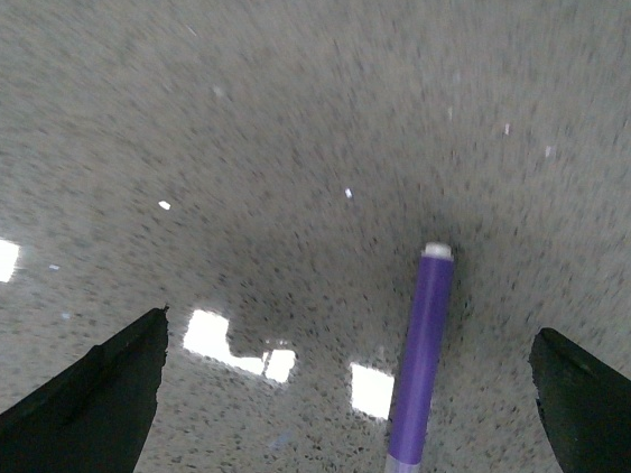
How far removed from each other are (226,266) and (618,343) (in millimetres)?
189

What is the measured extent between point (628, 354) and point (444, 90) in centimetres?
15.4

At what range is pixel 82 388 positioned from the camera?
72 mm

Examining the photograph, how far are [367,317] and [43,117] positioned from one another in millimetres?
190

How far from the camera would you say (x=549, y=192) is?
220mm

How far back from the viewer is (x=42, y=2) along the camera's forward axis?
228mm

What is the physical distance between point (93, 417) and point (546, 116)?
23.4 centimetres

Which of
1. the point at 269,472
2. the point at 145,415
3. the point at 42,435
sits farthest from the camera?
the point at 269,472

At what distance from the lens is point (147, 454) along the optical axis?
204 mm

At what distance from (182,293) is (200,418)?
59mm

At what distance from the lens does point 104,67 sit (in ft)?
0.737

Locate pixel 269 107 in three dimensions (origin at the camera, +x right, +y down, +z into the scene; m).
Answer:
(-0.023, -0.065, 0.224)

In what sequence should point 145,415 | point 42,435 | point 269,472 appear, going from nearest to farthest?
point 42,435
point 145,415
point 269,472

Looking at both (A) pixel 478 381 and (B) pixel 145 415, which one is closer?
(B) pixel 145 415

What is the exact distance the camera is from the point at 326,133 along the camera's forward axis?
222 mm

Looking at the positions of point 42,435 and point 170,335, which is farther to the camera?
point 170,335

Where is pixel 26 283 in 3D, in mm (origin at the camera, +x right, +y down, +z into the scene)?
(-139, 22, 212)

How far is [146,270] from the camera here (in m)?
0.214

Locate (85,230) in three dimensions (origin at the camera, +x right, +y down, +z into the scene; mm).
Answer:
(-112, -3, 215)

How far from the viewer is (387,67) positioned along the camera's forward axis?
22.7 cm

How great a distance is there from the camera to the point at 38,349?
0.209 metres

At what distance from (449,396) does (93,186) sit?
19.9 cm

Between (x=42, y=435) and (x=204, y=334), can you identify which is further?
(x=204, y=334)
